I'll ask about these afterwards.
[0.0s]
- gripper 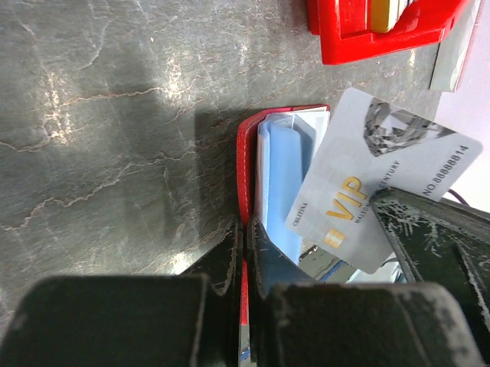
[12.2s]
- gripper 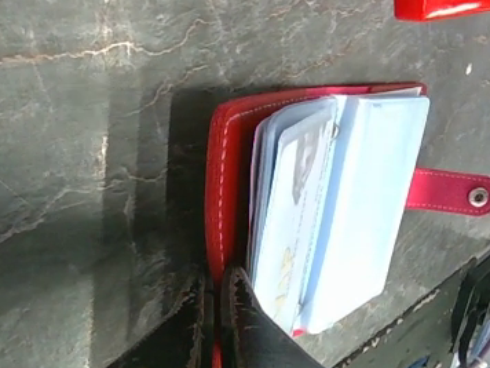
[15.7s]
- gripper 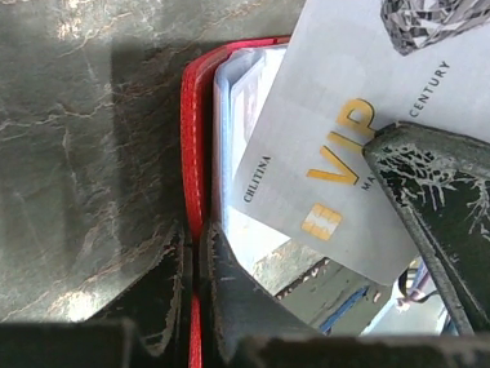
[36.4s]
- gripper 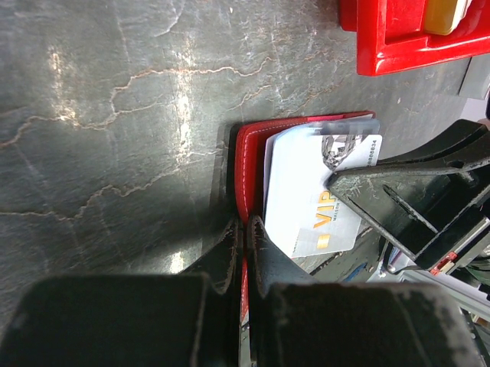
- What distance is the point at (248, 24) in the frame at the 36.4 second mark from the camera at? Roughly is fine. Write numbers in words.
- one hundred fourteen millimetres
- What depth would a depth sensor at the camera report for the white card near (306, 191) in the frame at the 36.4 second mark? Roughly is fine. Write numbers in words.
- one hundred seventy-one millimetres
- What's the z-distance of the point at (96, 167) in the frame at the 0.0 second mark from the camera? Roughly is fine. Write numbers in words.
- one hundred twenty millimetres
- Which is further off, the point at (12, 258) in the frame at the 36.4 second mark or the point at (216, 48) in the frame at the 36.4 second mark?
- the point at (216, 48) in the frame at the 36.4 second mark
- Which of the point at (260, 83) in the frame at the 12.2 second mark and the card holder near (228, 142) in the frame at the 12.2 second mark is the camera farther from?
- the point at (260, 83) in the frame at the 12.2 second mark
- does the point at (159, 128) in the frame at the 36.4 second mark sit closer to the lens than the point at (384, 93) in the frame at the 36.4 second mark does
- yes
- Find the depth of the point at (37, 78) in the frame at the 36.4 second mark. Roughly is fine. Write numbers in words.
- seventy-one millimetres
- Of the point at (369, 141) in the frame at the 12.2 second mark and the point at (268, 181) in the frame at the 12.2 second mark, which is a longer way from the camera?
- the point at (369, 141) in the frame at the 12.2 second mark
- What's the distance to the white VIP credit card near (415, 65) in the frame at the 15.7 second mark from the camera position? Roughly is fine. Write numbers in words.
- one hundred twelve millimetres
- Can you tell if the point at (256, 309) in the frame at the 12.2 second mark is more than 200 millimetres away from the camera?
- no
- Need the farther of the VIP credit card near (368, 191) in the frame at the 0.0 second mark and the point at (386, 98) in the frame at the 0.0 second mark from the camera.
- the point at (386, 98) in the frame at the 0.0 second mark
